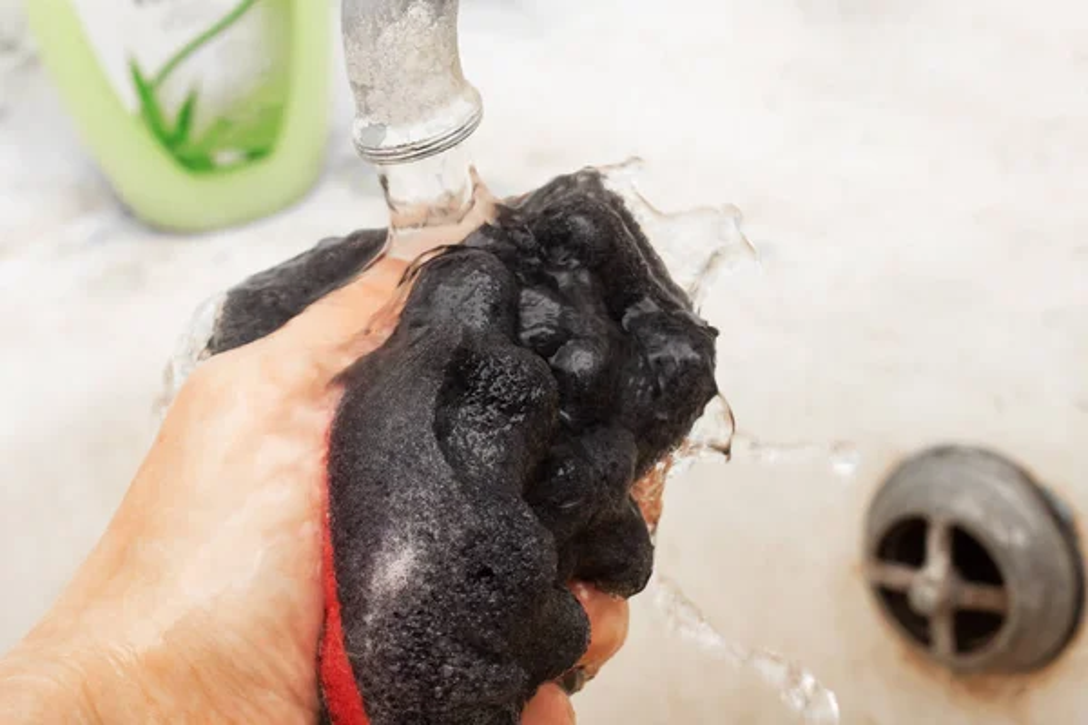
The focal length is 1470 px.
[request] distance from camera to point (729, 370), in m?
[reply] 0.403 metres
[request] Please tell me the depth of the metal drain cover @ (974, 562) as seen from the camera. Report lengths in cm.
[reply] 37.5 centimetres
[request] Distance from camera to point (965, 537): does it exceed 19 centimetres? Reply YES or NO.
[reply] YES
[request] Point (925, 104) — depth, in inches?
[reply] 16.7 inches
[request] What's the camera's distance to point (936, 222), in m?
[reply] 0.407 metres
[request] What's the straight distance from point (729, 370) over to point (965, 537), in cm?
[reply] 7.6 centimetres
